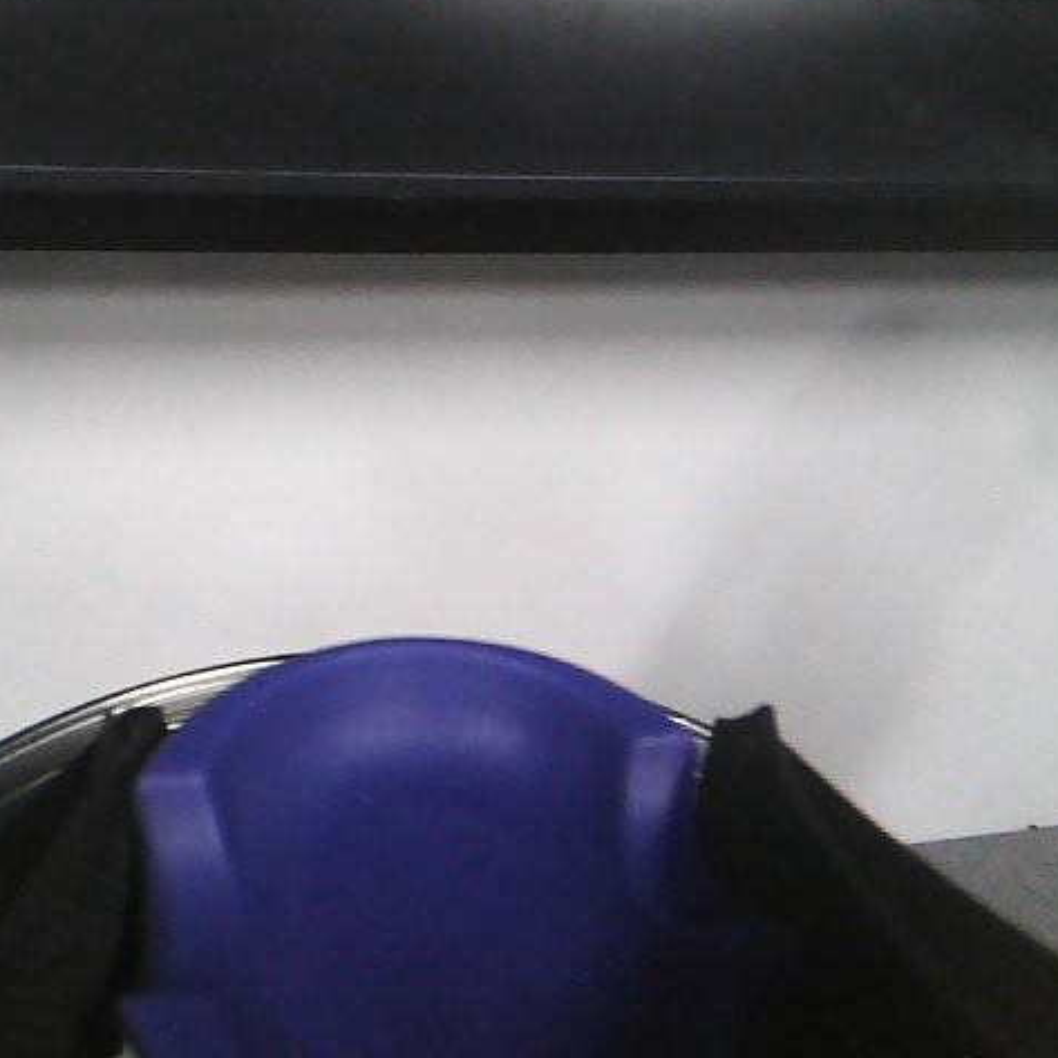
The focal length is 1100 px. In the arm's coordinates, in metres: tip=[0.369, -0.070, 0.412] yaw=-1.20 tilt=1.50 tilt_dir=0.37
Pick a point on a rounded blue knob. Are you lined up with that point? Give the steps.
Rounded blue knob: pixel (426, 860)
Where the gripper would land if lowered vertically: (442, 790)
Gap right in the image: about -0.002 m
Gap up in the image: about -0.008 m
Image right, in the arm's axes = (cos(yaw), sin(yaw)) = (cos(-1.20), sin(-1.20)) = (0.362, -0.932)
Image up, in the arm's axes = (-sin(yaw), cos(yaw)) = (0.932, 0.362)
Move = gap right * image right + gap up * image up = -0.002 * (0.362, -0.932) + (-0.008) * (0.932, 0.362) = (-0.008, -0.001) m
Goal = tip + move = (0.369, -0.070) + (-0.008, -0.001) = (0.361, -0.071) m
Distance to move = sqrt((-0.008)^2 + (-0.001)^2) = 0.008 m
Lined up (within 0.02 m)? 0.008 < 0.02, so yes
